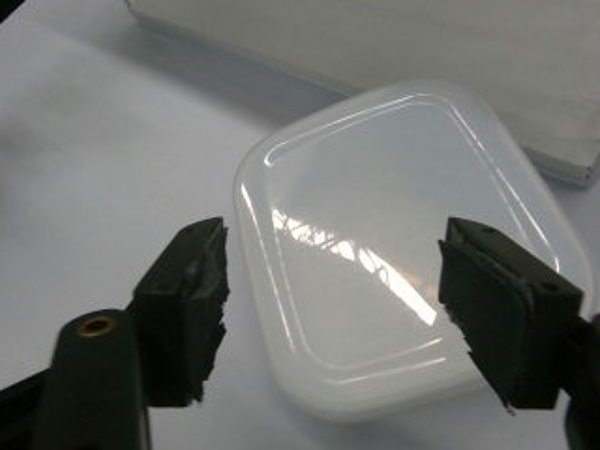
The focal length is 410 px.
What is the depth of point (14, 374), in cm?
25.4
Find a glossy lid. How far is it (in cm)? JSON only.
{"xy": [405, 158], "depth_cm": 16.5}
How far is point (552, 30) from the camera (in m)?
0.230
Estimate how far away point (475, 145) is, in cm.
15.9
